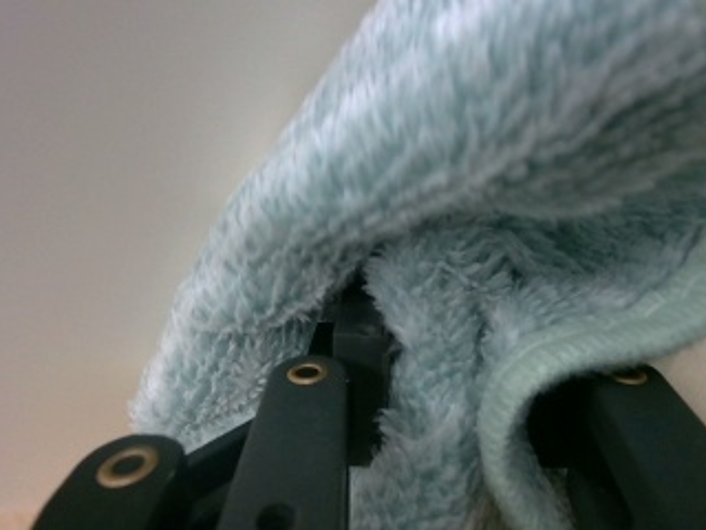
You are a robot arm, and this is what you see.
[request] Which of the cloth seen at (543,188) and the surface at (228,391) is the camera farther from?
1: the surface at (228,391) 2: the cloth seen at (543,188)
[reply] 1
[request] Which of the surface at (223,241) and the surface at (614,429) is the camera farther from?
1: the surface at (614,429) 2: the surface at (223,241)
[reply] 2
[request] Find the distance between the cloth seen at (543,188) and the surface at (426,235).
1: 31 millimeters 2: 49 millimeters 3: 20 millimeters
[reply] 3
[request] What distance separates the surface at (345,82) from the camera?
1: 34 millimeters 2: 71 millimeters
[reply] 2
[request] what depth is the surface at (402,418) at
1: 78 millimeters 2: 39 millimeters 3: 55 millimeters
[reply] 1
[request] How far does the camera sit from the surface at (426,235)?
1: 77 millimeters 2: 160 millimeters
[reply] 1
